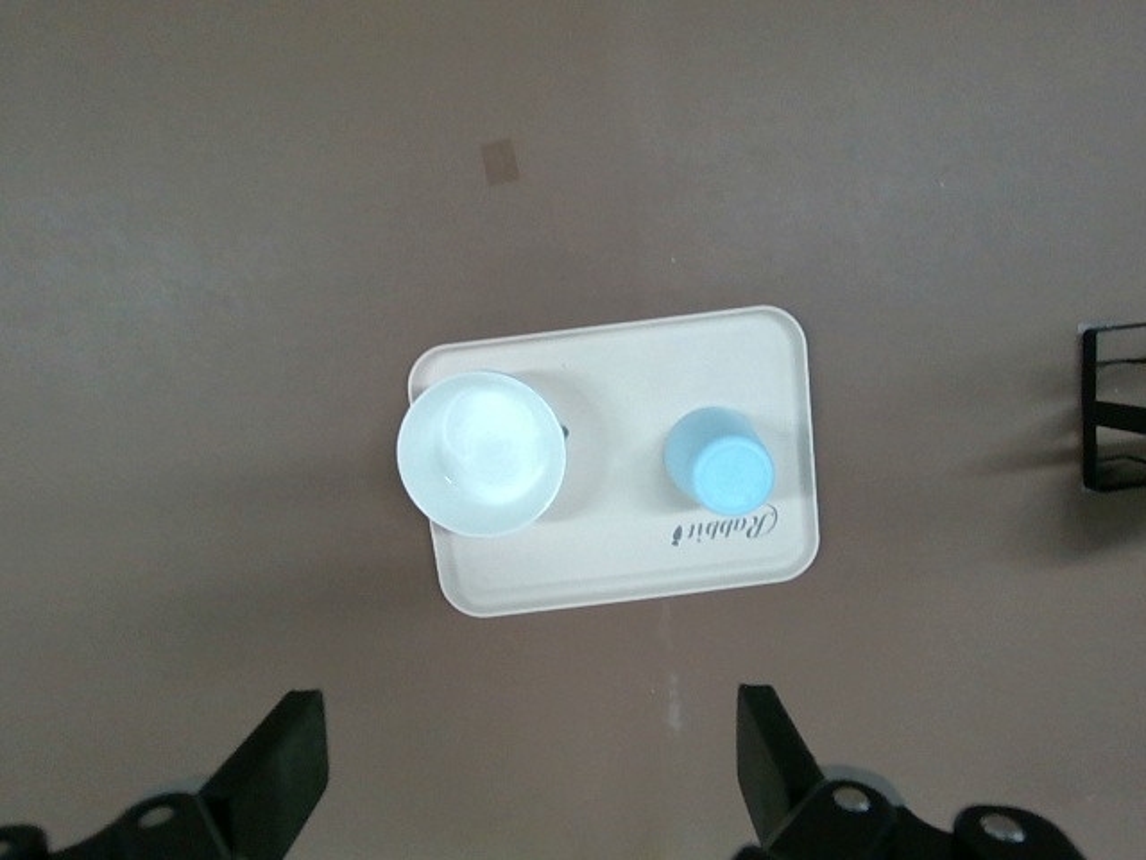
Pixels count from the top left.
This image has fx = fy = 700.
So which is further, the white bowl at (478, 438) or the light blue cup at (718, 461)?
the white bowl

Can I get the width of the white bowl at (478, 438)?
11.9 centimetres

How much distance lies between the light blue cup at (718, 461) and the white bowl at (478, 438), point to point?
18.3 centimetres

